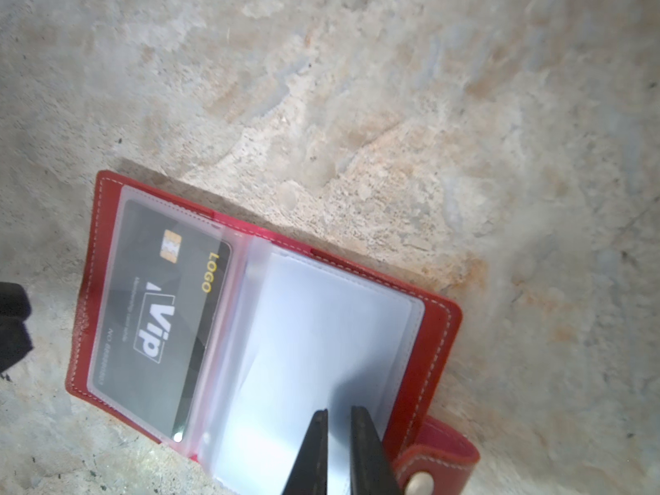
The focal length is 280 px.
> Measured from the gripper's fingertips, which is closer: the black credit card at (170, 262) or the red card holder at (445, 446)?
The red card holder.
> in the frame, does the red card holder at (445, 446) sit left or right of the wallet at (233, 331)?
Right.
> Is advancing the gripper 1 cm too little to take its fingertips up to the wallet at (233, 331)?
Yes.
